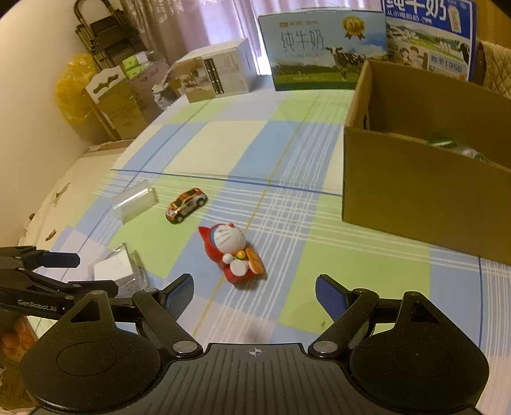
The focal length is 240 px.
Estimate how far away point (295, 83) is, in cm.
49.4
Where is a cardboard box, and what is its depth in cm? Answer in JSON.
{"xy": [407, 188], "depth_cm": 18.2}
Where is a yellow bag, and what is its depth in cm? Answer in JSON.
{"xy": [73, 105], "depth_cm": 106.8}
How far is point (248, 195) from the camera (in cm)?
33.1
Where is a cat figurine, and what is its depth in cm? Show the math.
Pixel: (226, 247)
Edges: (213, 226), (248, 278)
Size in pixels = √((248 − 213)² + (278 − 226)²) = 63 px
Actual size ≈ 6.5 cm
Distance from the camera = focal length × actual size ÷ size in pixels = 240 × 6.5 ÷ 63 = 24.8 cm
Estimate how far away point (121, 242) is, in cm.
33.4
